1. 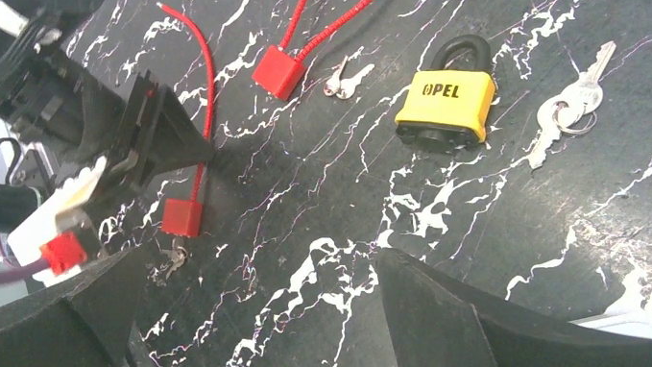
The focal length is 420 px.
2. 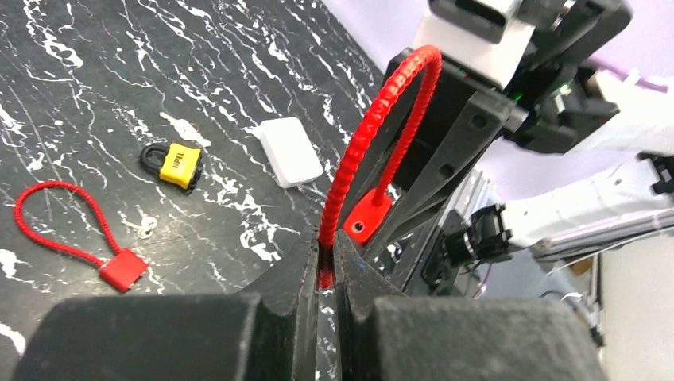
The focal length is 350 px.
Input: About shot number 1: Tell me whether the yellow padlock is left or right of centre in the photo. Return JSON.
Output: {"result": "right"}
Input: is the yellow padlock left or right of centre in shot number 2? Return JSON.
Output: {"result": "left"}
